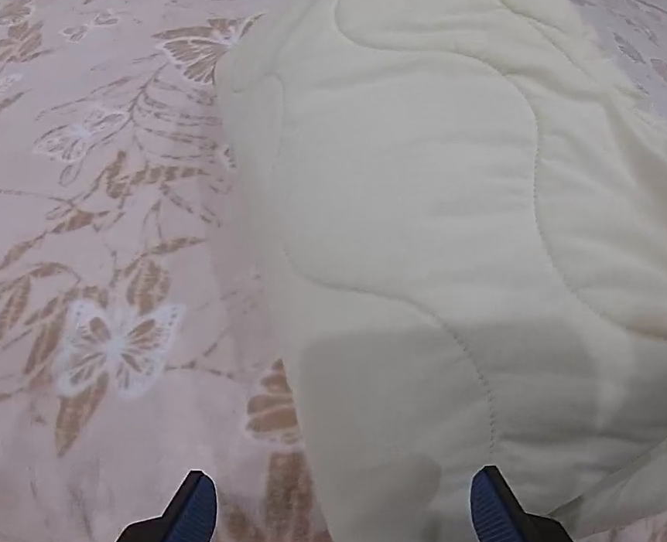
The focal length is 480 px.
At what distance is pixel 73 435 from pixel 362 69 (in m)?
0.21

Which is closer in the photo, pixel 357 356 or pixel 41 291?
pixel 357 356

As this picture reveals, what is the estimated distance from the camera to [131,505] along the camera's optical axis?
0.619 feet

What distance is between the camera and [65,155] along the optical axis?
12.15 inches

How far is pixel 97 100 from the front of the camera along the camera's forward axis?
347 millimetres

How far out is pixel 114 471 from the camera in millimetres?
194

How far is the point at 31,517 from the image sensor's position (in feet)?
0.57

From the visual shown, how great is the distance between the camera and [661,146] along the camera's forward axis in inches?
5.08

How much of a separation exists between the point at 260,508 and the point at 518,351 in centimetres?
13.9

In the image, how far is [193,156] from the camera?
0.31 m

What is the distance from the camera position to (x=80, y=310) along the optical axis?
0.24 metres

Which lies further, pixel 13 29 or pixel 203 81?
pixel 13 29

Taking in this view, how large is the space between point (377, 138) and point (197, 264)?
138mm

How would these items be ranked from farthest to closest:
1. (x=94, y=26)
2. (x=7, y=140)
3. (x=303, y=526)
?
1. (x=94, y=26)
2. (x=7, y=140)
3. (x=303, y=526)

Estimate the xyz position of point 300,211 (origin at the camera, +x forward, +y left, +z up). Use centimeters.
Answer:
(18.3, 1.3, 2.3)

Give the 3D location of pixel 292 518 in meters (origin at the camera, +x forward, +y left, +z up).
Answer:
(0.196, 0.019, -0.112)

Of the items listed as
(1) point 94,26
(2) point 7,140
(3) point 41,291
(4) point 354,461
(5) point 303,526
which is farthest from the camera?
(1) point 94,26

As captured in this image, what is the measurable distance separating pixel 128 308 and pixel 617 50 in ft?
2.19

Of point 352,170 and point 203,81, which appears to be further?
point 203,81

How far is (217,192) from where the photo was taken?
296 millimetres

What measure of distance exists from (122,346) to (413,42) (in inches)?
7.88

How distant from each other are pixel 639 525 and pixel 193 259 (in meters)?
0.30

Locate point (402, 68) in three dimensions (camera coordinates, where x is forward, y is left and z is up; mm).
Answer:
(179, -27, 82)
